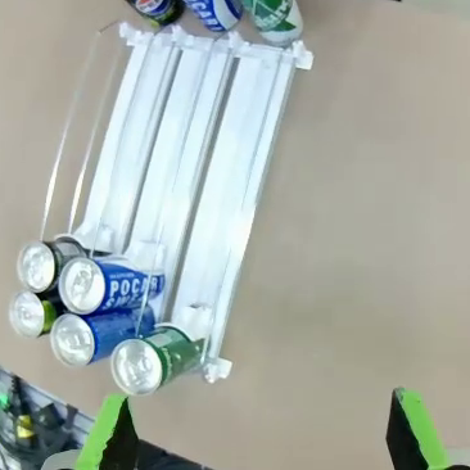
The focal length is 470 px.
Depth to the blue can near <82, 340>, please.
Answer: The blue can near <82, 340> sits 40.7 cm from the camera.
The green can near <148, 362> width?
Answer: The breadth of the green can near <148, 362> is about 4.4 cm.
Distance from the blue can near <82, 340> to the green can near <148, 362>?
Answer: Measured in 3D, the distance from the green can near <148, 362> to the blue can near <82, 340> is 7.1 cm.
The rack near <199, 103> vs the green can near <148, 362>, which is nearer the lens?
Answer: Comparing how far the rack near <199, 103> and the green can near <148, 362> are from the camera, the nearer is the green can.
